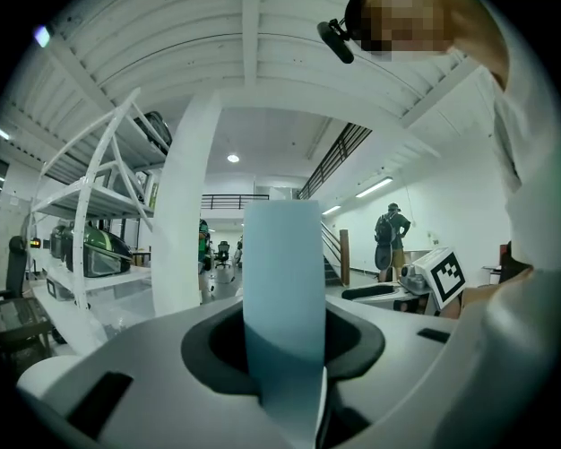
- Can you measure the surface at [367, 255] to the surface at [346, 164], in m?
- 2.65 meters.
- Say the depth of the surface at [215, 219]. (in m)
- 6.39 meters.
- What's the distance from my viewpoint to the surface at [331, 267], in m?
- 3.23 meters.
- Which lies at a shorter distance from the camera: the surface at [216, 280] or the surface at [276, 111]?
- The surface at [216, 280].
